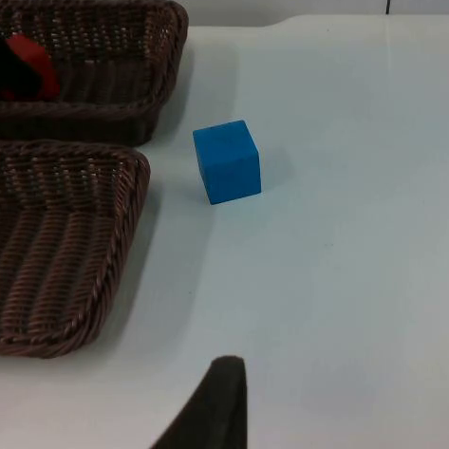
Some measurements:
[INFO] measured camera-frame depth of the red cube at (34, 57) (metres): 0.564
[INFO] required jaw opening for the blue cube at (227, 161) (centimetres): 5.2
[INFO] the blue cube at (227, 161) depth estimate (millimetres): 491
